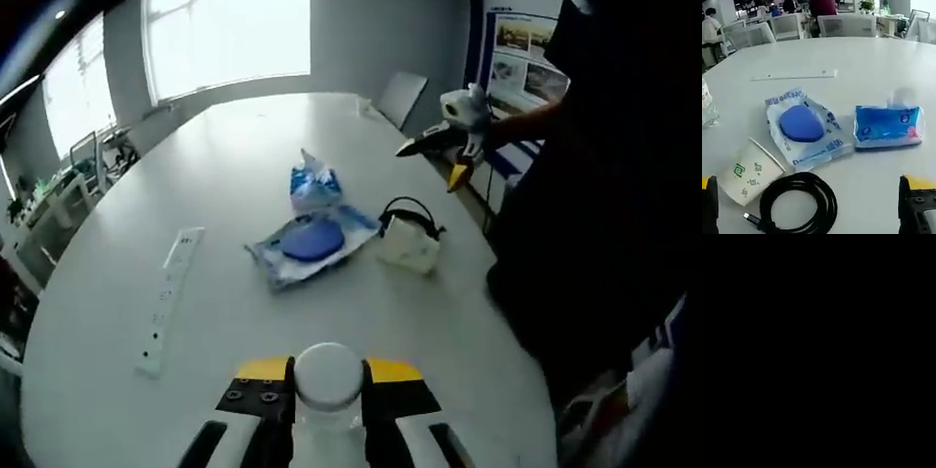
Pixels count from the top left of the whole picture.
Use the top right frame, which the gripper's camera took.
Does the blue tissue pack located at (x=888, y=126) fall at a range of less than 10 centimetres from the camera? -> No
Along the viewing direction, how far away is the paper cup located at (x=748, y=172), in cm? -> 18.8
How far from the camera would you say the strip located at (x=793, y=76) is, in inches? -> 21.0
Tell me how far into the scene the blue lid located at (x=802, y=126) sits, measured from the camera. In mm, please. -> 314
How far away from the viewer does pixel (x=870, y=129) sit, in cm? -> 27.1
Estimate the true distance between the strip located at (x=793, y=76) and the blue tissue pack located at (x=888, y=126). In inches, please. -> 14.9
